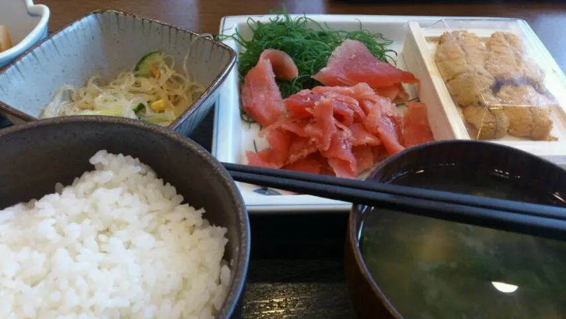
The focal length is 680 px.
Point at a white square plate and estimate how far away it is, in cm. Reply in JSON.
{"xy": [246, 134], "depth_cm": 43.8}
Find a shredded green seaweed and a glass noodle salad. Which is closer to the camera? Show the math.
Shredded green seaweed: at (302, 46), depth ≈ 47.2 cm
Glass noodle salad: at (131, 94), depth ≈ 41.6 cm
Compare the depths: 41.6 < 47.2
Closer: glass noodle salad
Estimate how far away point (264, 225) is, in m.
0.363
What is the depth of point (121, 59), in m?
0.431
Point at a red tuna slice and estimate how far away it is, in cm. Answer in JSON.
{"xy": [360, 68], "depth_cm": 45.2}
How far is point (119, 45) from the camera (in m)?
0.427
